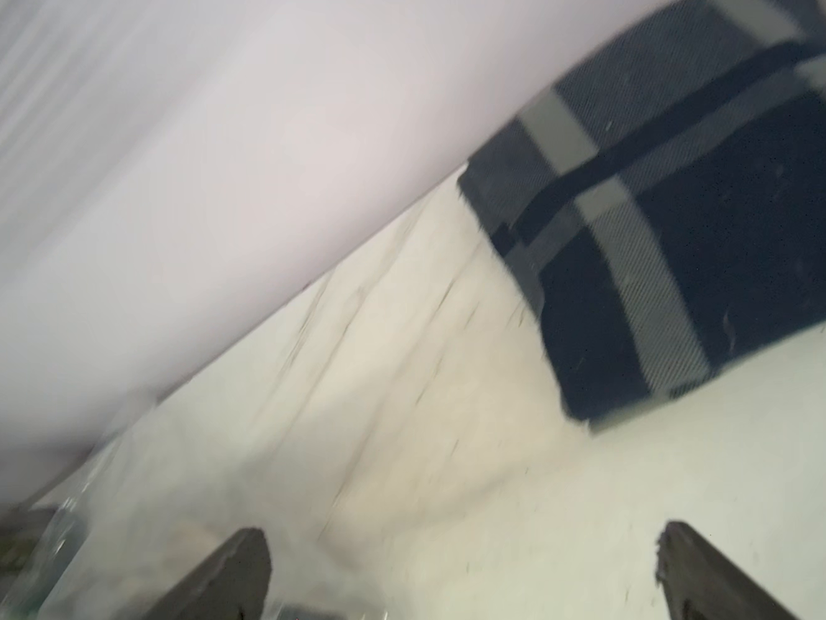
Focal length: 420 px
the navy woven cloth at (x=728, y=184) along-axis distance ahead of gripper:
197 millimetres
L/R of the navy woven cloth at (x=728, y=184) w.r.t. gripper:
right
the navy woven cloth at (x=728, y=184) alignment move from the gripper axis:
right by 162 millimetres; up by 39 millimetres
